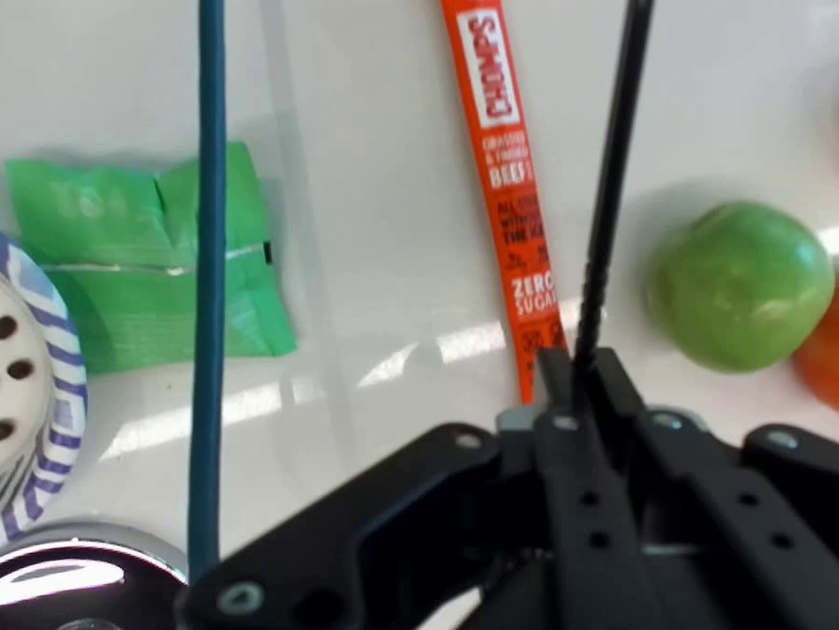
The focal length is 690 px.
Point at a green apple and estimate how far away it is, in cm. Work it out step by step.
Location: (739, 281)
Endpoints: (678, 346), (801, 224)
Apparent size = sqrt((801 - 678)**2 + (346 - 224)**2) = 173 px
Real size ~ 6.9 cm
Depth = focal length * real size / apparent size = 690 * 6.9 / 173 = 27.5 cm
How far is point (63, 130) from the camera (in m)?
0.277
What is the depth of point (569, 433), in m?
0.127
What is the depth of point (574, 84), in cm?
30.5
